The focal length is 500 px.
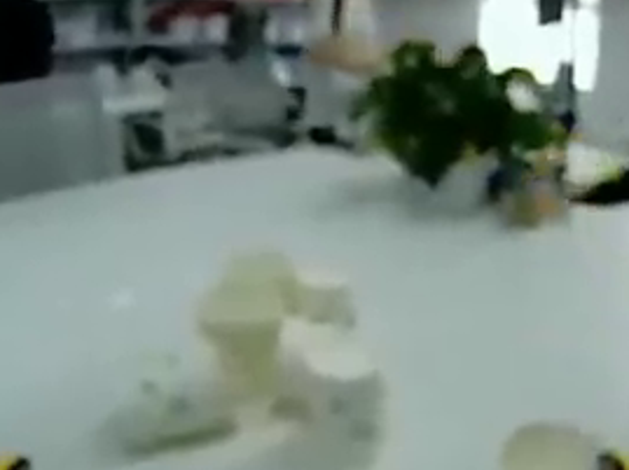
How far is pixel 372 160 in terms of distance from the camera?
1.324 metres

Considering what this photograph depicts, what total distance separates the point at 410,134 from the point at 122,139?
2.345m

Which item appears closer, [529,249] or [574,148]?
[529,249]

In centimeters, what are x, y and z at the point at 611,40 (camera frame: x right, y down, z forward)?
(323.0, -212.6, 443.0)

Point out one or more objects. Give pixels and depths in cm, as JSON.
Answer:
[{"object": "cups", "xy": [263, 354], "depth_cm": 36.1}]

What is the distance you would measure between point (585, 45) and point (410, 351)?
18.291ft

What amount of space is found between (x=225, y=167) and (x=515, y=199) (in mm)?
701

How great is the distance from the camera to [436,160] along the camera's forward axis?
83.7 cm

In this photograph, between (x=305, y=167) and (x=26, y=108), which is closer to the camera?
(x=26, y=108)

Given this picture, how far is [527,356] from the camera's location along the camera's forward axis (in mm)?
458

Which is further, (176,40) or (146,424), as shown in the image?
(176,40)

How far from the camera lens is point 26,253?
0.676 meters

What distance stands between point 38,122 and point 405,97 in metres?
0.798

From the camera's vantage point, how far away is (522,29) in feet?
16.942

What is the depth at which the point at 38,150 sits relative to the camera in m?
0.995

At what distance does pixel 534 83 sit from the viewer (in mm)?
794

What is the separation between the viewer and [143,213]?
2.840 ft

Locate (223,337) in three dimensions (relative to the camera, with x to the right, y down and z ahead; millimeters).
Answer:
(-66, 75, 356)
